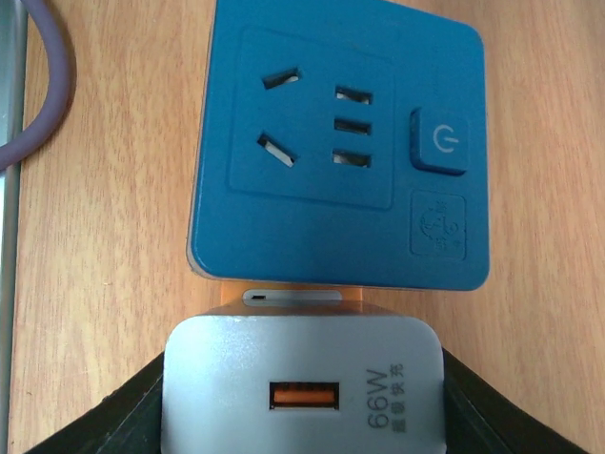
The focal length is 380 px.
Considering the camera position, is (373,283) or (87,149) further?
(87,149)

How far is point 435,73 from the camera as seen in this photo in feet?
0.24

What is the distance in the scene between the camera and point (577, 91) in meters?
0.20

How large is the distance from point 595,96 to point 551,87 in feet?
0.10

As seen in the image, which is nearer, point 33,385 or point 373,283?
point 373,283

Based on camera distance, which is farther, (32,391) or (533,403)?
(533,403)

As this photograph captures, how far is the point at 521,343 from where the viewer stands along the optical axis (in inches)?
6.96

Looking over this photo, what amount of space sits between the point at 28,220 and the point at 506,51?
0.23 metres

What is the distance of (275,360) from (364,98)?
0.05m

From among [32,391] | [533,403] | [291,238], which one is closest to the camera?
[291,238]

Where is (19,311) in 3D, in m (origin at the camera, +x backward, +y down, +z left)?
(-0.130, 0.030, 0.099)

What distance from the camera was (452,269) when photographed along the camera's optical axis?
0.07 meters

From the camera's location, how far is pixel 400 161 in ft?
0.23

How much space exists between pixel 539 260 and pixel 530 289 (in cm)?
1.5

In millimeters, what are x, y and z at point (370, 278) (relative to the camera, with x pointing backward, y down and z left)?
(-65, 9, -12)

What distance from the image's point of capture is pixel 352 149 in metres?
0.07

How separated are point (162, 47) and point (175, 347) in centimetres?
13.3

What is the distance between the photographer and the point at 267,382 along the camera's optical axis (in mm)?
65

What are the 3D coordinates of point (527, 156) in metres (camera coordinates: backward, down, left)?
(-0.190, -0.036, -0.115)

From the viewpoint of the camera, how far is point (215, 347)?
2.58 inches

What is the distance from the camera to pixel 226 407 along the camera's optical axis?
6.5cm

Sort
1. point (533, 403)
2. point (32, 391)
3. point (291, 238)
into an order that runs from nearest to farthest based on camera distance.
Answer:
point (291, 238) < point (32, 391) < point (533, 403)

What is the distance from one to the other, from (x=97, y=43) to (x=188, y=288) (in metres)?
0.10
